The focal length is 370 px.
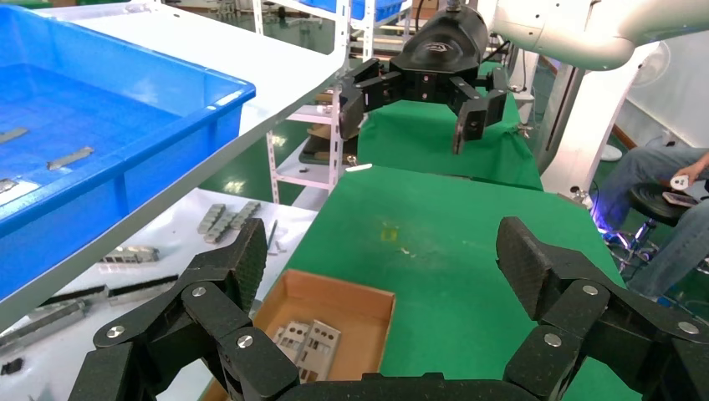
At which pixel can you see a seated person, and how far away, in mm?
(687,238), 1435 mm

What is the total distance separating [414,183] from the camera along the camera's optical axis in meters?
0.94

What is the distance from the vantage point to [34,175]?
32.2 cm

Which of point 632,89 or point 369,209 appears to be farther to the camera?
point 632,89

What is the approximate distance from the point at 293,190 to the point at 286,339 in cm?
175.1

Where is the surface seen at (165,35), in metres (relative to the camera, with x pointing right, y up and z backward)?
(-0.375, 0.335, -0.711)

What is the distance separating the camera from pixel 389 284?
638mm

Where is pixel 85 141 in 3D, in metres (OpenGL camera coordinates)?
(-0.283, 0.067, -0.379)

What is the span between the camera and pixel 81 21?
663mm

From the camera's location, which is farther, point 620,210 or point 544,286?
point 620,210

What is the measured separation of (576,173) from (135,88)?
6.374 ft

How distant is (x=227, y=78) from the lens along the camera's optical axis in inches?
17.32

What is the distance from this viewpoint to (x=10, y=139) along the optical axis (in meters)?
0.35

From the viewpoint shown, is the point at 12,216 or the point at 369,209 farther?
the point at 369,209

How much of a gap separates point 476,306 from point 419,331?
11.6cm

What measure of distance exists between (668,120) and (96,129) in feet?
11.57

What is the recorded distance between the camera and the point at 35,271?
9.63 inches

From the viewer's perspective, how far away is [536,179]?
1324 mm
